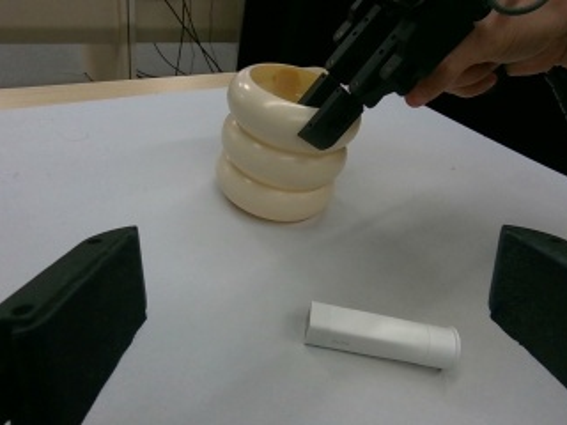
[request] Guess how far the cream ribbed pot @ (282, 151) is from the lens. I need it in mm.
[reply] 280
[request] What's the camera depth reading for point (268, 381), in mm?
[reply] 210
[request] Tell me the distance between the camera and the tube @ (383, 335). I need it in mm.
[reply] 224
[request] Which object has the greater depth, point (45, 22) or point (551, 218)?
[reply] point (45, 22)
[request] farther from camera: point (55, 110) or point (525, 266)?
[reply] point (55, 110)
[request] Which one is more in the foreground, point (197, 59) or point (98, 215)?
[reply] point (98, 215)
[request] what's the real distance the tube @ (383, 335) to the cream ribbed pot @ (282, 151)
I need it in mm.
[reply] 142
